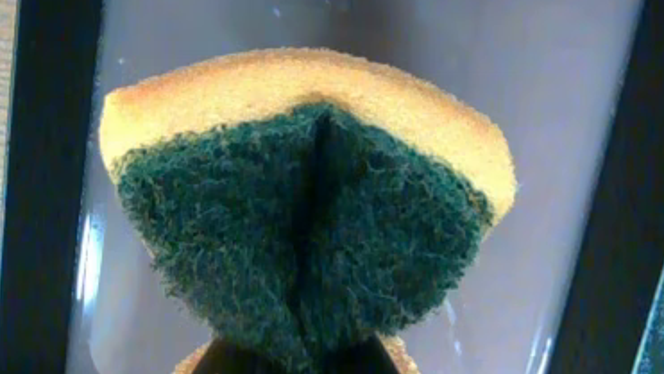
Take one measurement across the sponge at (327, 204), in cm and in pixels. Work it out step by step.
Real span ≈ 4.4 cm
Opposite edges: (211, 60), (419, 317)
Apparent span = √((419 − 211)² + (317 − 60)²) = 331 px
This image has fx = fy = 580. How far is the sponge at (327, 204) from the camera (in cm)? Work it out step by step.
Distance = focal length × real span / apparent span = 580 × 4.4 / 331 = 7.7 cm
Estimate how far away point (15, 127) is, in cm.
16.7
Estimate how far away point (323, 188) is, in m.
0.076
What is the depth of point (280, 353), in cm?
7.2
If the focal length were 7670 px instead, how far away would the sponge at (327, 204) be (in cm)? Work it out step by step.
Distance = focal length × real span / apparent span = 7670 × 4.4 / 331 = 102.0 cm
